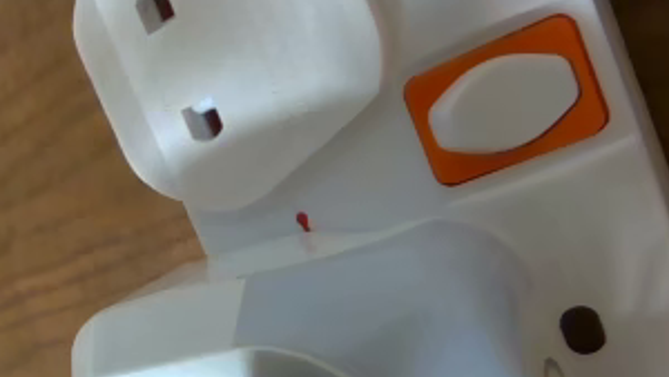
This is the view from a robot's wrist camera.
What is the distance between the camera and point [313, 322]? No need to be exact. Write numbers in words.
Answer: Eighty-one millimetres.
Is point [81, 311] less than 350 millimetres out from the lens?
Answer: Yes.
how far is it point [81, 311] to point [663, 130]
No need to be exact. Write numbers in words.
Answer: One hundred thirty-two millimetres.
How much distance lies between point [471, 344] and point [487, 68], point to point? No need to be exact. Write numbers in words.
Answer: Thirty-eight millimetres.
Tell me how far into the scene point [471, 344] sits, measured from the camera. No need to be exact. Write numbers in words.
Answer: Seventy-seven millimetres.
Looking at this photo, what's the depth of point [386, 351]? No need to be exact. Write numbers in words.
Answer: Seventy-seven millimetres.
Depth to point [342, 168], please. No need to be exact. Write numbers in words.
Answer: One hundred seven millimetres.
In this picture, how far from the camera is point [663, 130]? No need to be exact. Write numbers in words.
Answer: One hundred fifteen millimetres.
